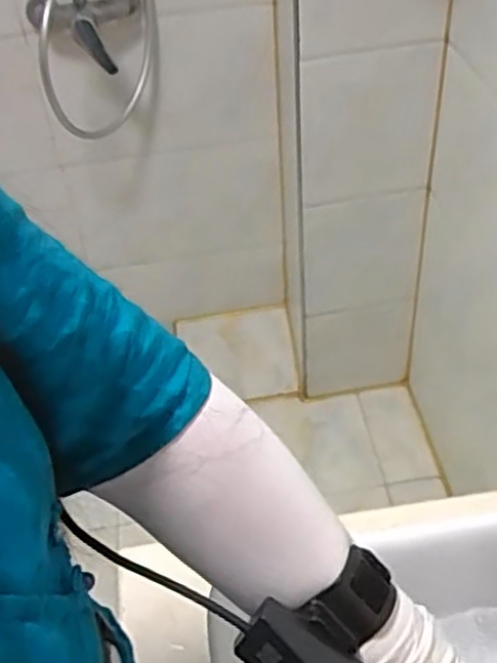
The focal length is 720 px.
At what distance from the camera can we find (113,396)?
1.139 feet

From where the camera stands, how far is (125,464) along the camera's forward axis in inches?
14.71

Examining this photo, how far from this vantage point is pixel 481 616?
579mm

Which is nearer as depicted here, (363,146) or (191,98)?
(363,146)

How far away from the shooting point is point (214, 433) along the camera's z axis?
0.375 metres

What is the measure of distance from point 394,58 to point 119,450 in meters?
0.967

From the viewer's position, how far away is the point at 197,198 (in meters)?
1.601

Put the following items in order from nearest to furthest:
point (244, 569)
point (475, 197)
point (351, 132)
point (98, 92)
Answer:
point (244, 569)
point (475, 197)
point (351, 132)
point (98, 92)

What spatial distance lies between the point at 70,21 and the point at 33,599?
1.220m

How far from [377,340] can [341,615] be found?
1245mm

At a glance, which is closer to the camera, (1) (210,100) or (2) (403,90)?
(2) (403,90)

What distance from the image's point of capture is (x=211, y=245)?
1696mm

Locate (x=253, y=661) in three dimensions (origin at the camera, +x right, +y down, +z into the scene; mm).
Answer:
(2, 166, 370)

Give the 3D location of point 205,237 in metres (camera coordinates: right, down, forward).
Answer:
(-0.101, -0.221, 1.682)

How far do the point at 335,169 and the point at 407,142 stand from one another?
15.1cm

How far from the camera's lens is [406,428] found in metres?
1.693

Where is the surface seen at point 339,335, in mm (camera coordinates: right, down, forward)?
(207, 9, 1641)

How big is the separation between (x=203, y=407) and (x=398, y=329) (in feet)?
4.055

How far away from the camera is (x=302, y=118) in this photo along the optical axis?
1285mm

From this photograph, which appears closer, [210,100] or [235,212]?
[210,100]

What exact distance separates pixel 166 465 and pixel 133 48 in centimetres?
115.0

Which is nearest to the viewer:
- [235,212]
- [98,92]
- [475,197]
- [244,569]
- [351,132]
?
[244,569]

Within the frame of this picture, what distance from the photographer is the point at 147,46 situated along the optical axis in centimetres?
136.5
